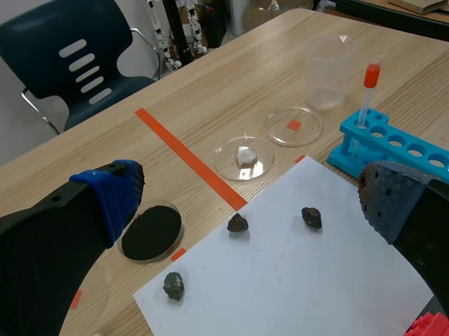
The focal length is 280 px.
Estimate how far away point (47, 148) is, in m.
0.515
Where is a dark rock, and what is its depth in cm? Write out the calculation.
Pixel: (173, 285)
Edges: (163, 286), (183, 286)
Size in the image = 183 − 163 = 20 px
Real size ≈ 2.1 cm
Distance = focal length × real size ÷ size in the image = 280 × 2.1 ÷ 20 = 29.4 cm
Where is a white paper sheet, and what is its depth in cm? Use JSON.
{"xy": [279, 278], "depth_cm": 29.9}
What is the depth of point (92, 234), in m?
0.086
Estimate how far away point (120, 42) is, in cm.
109.3
